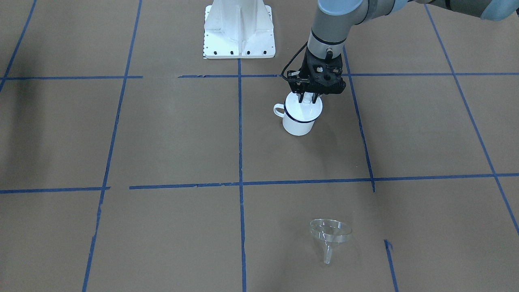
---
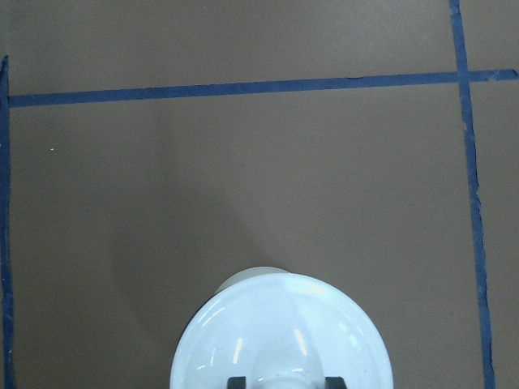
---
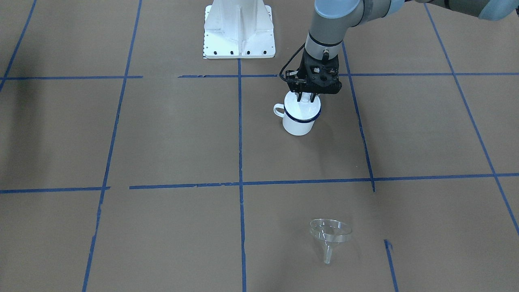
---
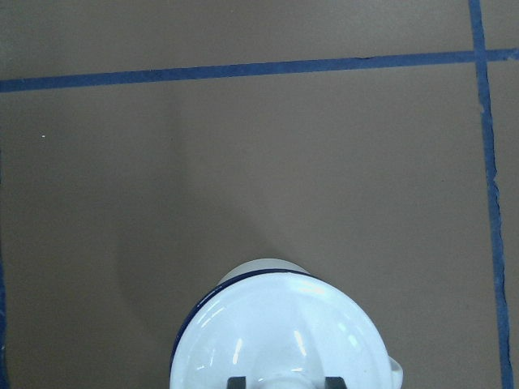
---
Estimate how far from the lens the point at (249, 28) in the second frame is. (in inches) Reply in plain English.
The z-distance from the camera to the point at (249, 28) in the second frame is 12.8 inches.

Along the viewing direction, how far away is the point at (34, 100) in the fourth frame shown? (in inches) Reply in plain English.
The point at (34, 100) in the fourth frame shown lies at roughly 11.9 inches from the camera.

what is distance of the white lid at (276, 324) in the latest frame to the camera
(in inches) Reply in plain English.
The camera sees the white lid at (276, 324) in the latest frame at a depth of 7.4 inches.

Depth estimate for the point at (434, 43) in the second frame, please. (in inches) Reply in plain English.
The point at (434, 43) in the second frame sits 12.9 inches from the camera.

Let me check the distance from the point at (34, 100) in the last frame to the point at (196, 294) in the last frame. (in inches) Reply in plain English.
Straight-line distance, the point at (34, 100) in the last frame to the point at (196, 294) in the last frame: 8.0 inches.

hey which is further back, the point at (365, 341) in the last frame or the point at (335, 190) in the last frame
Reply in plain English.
Of the point at (365, 341) in the last frame and the point at (335, 190) in the last frame, the more distant from the viewpoint is the point at (335, 190) in the last frame.

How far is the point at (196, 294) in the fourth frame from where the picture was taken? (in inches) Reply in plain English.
The point at (196, 294) in the fourth frame appears at a camera distance of 11.8 inches.

